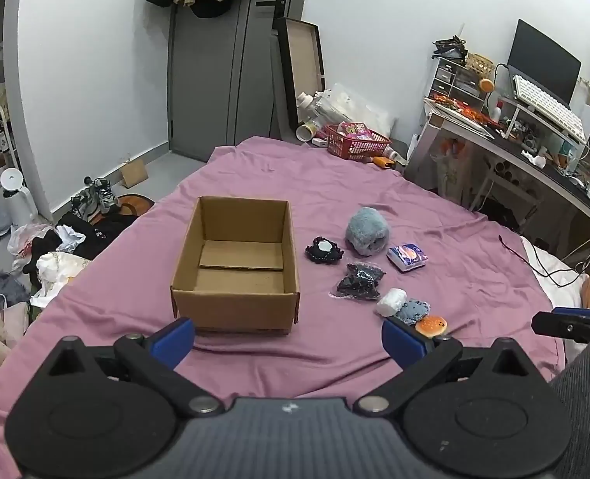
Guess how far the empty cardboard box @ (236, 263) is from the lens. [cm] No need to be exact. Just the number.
48
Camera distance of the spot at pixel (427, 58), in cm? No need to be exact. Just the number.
93
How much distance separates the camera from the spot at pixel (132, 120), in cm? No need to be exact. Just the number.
132
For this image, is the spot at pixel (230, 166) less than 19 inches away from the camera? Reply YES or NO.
NO
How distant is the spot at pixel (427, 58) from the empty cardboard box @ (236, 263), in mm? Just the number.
1110
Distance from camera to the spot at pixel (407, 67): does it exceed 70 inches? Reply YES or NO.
NO
